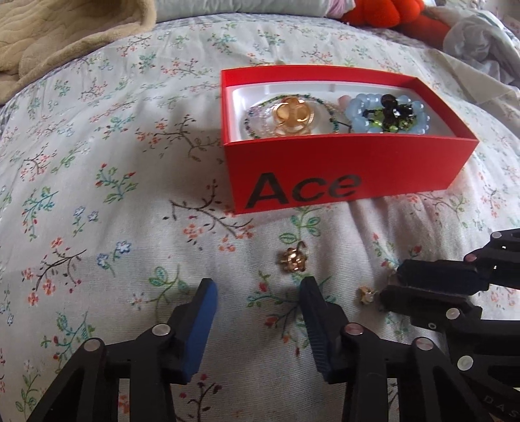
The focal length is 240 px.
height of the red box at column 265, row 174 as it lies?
The red box at column 265, row 174 rises 6.2 centimetres from the bed.
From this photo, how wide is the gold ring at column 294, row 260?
Width-wise, the gold ring at column 294, row 260 comes in at 1.4 centimetres.
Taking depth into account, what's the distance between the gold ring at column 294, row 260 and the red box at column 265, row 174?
Measured point to point, the gold ring at column 294, row 260 and the red box at column 265, row 174 are 4.9 centimetres apart.
